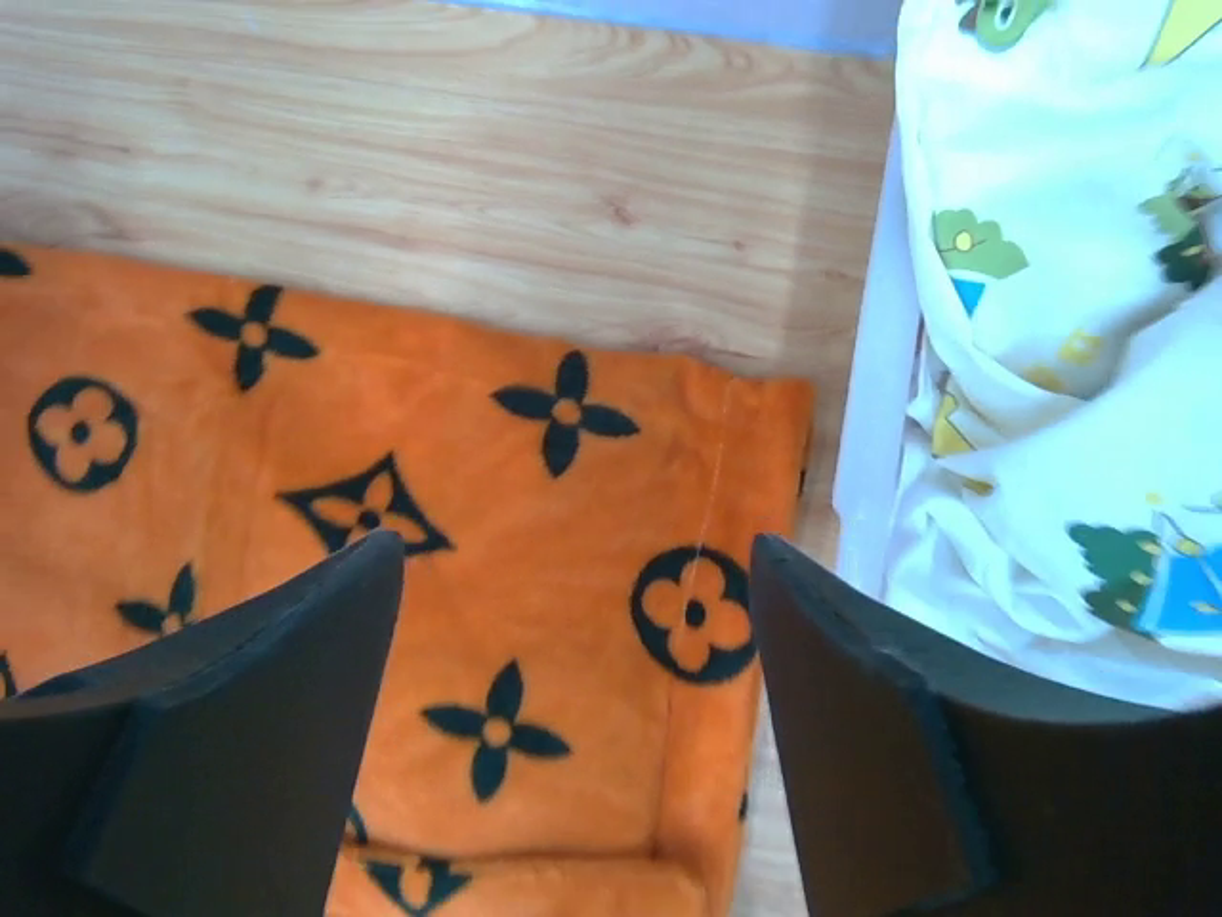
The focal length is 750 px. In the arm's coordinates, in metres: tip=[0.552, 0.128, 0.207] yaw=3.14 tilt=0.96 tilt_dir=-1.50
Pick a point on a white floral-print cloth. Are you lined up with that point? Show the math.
White floral-print cloth: pixel (1051, 289)
Going straight down, the gripper lands at: (632, 536)
Offset right in the image ≈ 0.120 m
Offset up in the image ≈ 0.067 m
Image right, in the arm's axes = (cos(yaw), sin(yaw)) = (cos(3.14), sin(3.14)) = (-1.000, 0.002)
Image up, in the arm's axes = (-sin(yaw), cos(yaw)) = (-0.002, -1.000)
Move = offset right × image right + offset up × image up = 0.120 × (-1.000, 0.002) + 0.067 × (-0.002, -1.000) = (-0.120, -0.067) m
New position = tip + move = (0.552, 0.128) + (-0.120, -0.067) = (0.432, 0.061) m
Length of the move = √((-0.120)² + (-0.067)²) = 0.137 m
Lined up (within 0.02 m)? 0.137 ≥ 0.02, so no
